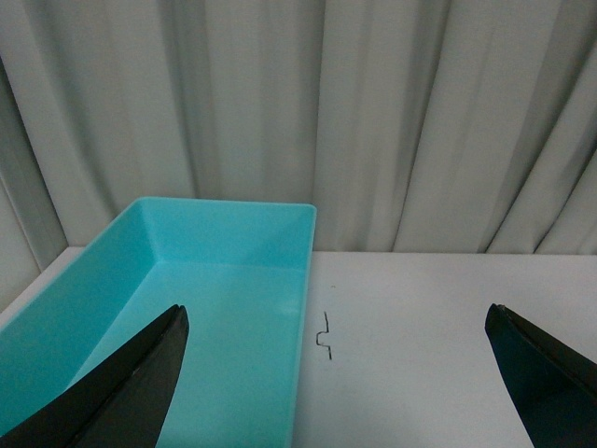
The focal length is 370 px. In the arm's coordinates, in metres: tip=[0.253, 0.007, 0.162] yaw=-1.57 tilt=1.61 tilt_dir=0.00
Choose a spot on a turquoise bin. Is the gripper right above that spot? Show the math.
Turquoise bin: at (225, 205)
Going straight down, the gripper lands: below the picture
Offset right in the picture ≈ -0.100 m
Offset up in the picture ≈ 0.374 m
Picture right, in the arm's axes = (cos(yaw), sin(yaw)) = (cos(-1.57), sin(-1.57)) = (0.001, -1.000)
Picture up, in the arm's axes = (-sin(yaw), cos(yaw)) = (1.000, 0.001)
Move = offset right × picture right + offset up × picture up = -0.100 × (0.001, -1.000) + 0.374 × (1.000, 0.001) = (0.374, 0.100) m
Target = tip + move = (0.253, 0.007) + (0.374, 0.100) = (0.627, 0.107) m
Distance to move = √(0.374² + 0.100²) = 0.387 m
Lined up (within 0.02 m)? 0.387 ≥ 0.02, so no
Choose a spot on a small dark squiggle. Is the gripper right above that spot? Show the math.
Small dark squiggle: at (326, 324)
Going straight down, the gripper lands: below the picture
Offset right in the picture ≈ 0.033 m
Offset up in the picture ≈ 0.269 m
Picture right, in the arm's axes = (cos(yaw), sin(yaw)) = (cos(-1.57), sin(-1.57)) = (0.001, -1.000)
Picture up, in the arm's axes = (-sin(yaw), cos(yaw)) = (1.000, 0.001)
Move = offset right × picture right + offset up × picture up = 0.033 × (0.001, -1.000) + 0.269 × (1.000, 0.001) = (0.269, -0.033) m
Target = tip + move = (0.253, 0.007) + (0.269, -0.033) = (0.522, -0.026) m
Distance to move = √(0.269² + (-0.033)²) = 0.271 m
Lined up (within 0.02 m)? 0.271 ≥ 0.02, so no
